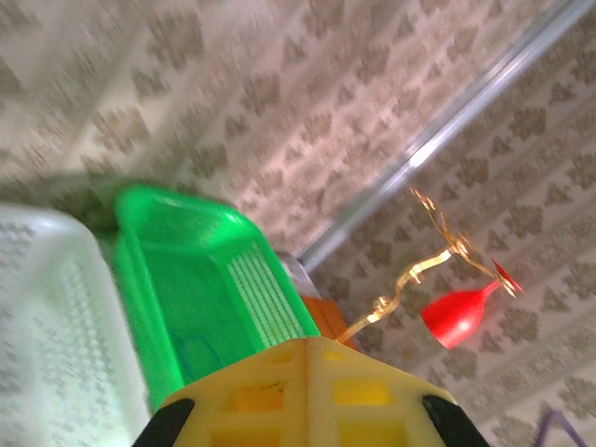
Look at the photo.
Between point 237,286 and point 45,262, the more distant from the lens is point 237,286.
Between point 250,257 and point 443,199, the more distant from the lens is point 443,199.
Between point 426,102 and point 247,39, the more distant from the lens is point 426,102.
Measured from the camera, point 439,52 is 24.9 inches away.
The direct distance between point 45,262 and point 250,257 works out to 12.7 inches.
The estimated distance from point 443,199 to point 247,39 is 21.0 inches.
